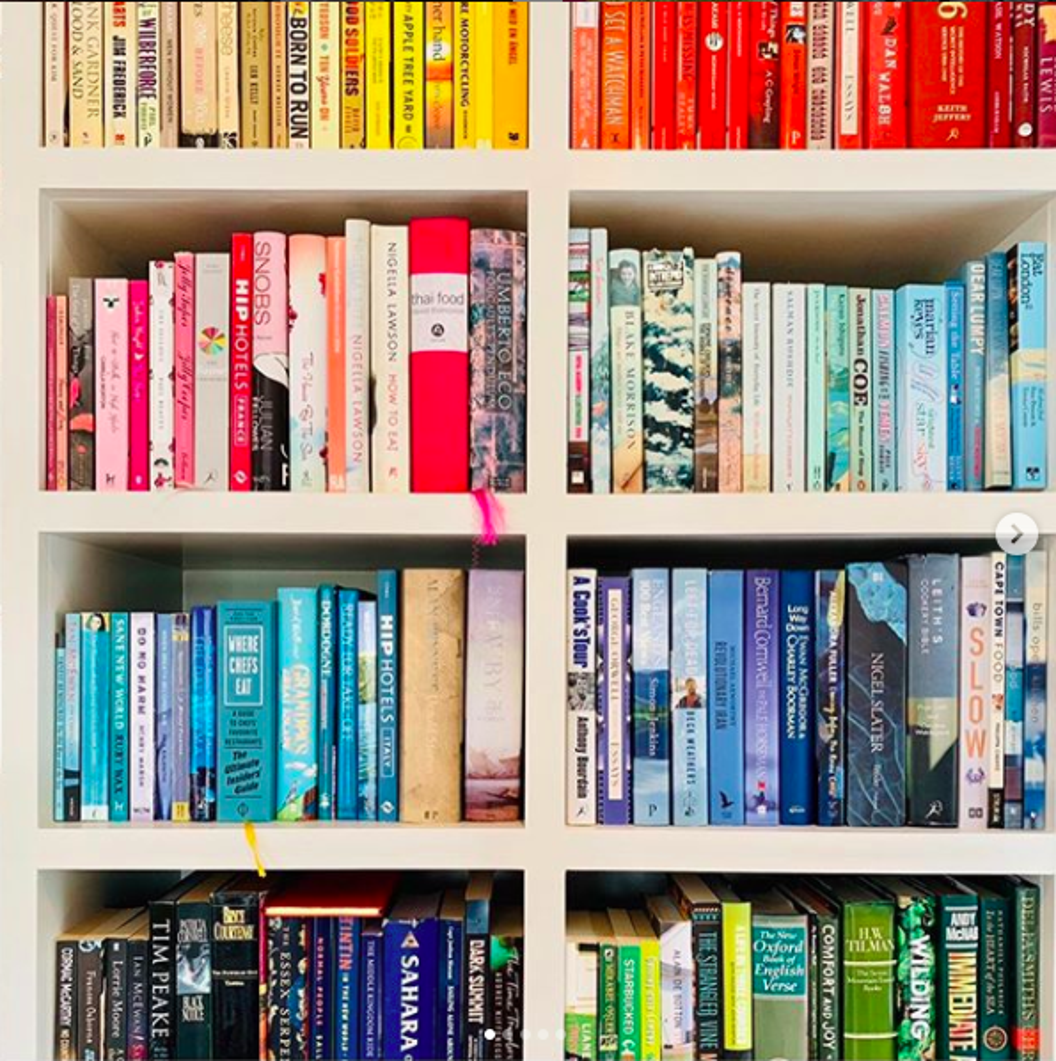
Which one's longer overall, the turquoise book at <299, 705> or the red book at <439, 353>?
A: the red book B: the turquoise book
A
The blue book at <726, 698> — how long is it? No need to be exact.
0.2 m
I want to know how far the orange book at <336, 364> is from the camera.
A: 1.6 m B: 4.6 m C: 2.7 m D: 7.9 m
A
